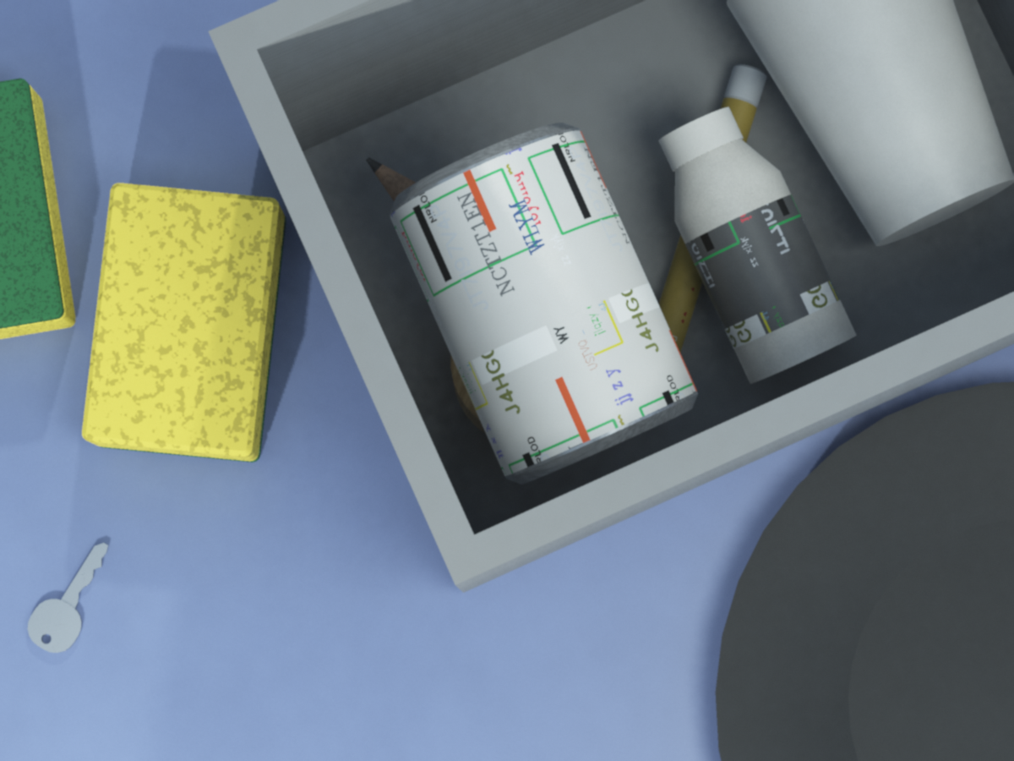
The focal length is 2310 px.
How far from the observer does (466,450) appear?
0.92 meters

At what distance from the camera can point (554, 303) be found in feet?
2.56

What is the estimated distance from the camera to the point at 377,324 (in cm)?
75.4

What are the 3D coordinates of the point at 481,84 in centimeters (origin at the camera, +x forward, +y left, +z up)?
(93.3, 1.0, 12.0)

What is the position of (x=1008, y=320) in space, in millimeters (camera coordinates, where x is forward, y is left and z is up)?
(755, -164, 19)

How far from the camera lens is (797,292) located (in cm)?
87.0

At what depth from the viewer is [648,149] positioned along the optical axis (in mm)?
930

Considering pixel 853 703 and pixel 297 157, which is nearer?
pixel 297 157

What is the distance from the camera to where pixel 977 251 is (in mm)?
926

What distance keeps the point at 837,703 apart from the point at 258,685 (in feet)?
0.75

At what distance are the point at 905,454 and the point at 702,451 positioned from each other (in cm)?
18.1

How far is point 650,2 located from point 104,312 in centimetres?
25.2

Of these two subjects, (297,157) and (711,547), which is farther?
(711,547)

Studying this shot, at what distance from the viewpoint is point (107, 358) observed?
88.9 centimetres

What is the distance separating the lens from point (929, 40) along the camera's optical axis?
860mm

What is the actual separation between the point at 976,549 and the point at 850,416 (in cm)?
7.6
